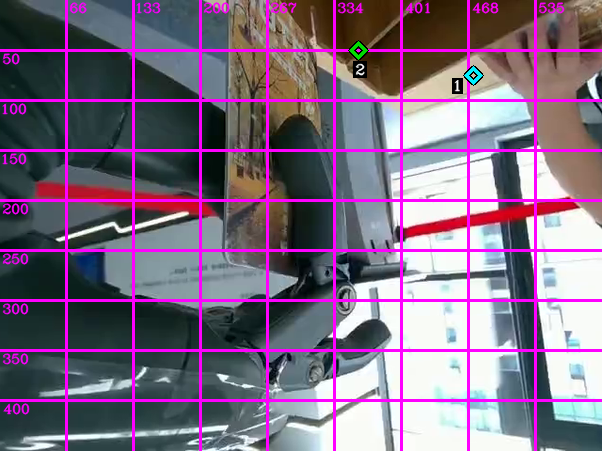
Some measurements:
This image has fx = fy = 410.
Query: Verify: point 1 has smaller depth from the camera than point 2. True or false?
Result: False.
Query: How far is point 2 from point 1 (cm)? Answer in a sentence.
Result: The distance is about 38.5 cm.
